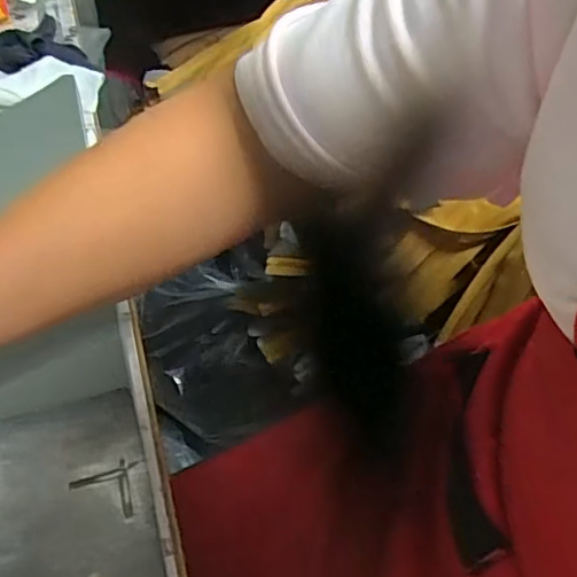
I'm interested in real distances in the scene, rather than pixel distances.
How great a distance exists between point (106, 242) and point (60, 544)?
0.138 meters

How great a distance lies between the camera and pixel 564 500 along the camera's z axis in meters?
0.282

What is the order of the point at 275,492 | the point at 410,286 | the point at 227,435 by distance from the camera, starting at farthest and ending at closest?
the point at 227,435 > the point at 410,286 > the point at 275,492

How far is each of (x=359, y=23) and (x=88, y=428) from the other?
231 millimetres

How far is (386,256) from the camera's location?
66.1cm

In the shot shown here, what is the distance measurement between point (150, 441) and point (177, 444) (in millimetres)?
670

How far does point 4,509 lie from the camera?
0.289 m

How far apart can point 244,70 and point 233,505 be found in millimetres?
281

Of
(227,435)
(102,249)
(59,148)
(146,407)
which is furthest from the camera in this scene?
(227,435)

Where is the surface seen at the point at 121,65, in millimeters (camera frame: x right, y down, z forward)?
(-372, -493, 1392)

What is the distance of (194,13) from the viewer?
1294 mm

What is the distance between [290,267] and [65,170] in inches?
15.58

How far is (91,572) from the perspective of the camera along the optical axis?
27.3 centimetres

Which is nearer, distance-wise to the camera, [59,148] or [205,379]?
[59,148]

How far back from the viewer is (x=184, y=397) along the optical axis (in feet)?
2.709

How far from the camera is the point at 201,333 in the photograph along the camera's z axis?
2.718ft

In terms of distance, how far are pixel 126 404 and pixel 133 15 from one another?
3.516ft

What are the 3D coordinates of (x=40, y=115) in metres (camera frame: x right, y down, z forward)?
(-0.224, -0.156, 0.564)

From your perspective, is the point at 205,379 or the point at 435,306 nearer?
the point at 435,306

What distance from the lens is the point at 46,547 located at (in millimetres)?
279

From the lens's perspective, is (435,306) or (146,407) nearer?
(146,407)

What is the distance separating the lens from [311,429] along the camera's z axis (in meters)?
0.433

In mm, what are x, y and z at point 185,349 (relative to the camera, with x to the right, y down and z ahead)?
(-136, 80, 831)
